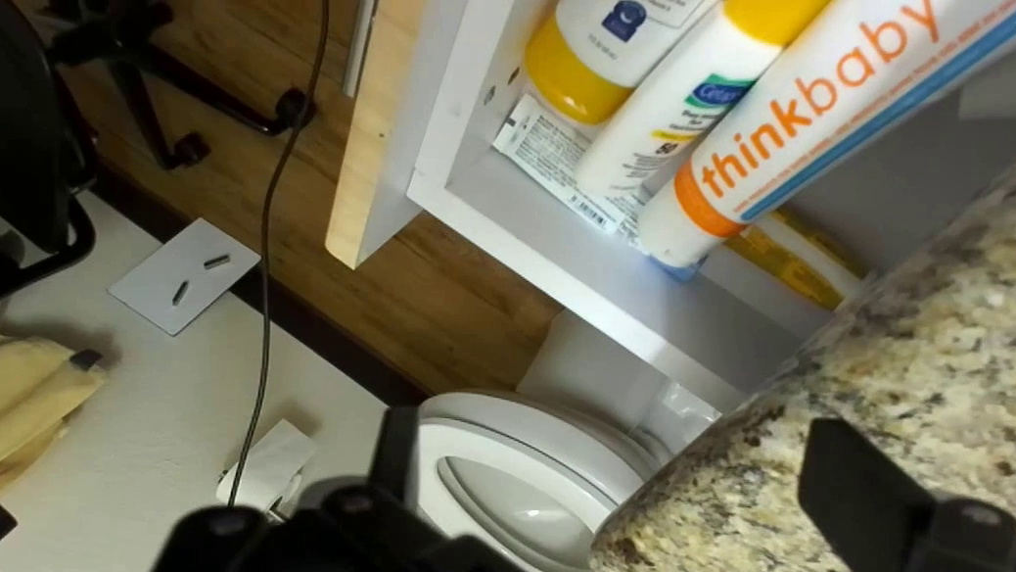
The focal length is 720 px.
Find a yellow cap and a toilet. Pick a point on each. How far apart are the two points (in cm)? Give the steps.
Yellow cap: at (578, 91), depth ≈ 28.4 cm
Toilet: at (531, 461), depth ≈ 99.0 cm
Difference in the image plane ≈ 25.2 cm
Depth difference = 99.0 − 28.4 = 70.6 cm
Distance = √(difference in the image plane² + depth difference²) = √(25.2² + 70.6²) = 75.0 cm
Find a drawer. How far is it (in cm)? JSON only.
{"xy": [714, 326], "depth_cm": 32.1}
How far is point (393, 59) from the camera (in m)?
0.256
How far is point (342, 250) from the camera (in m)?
0.334
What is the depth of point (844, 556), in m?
0.144
